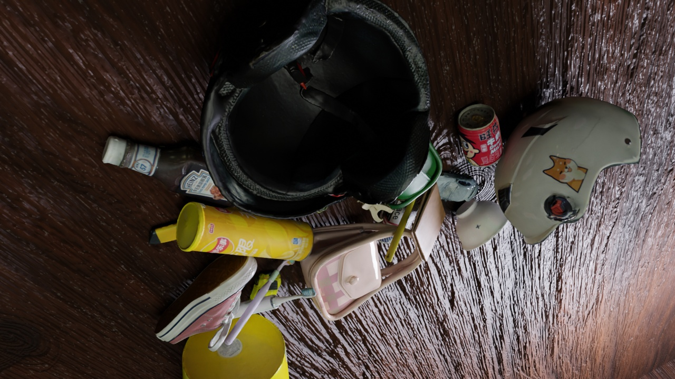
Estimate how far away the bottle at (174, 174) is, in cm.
66.6
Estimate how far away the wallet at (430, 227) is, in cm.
86.1
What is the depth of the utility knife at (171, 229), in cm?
76.0
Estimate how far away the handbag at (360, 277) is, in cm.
90.1
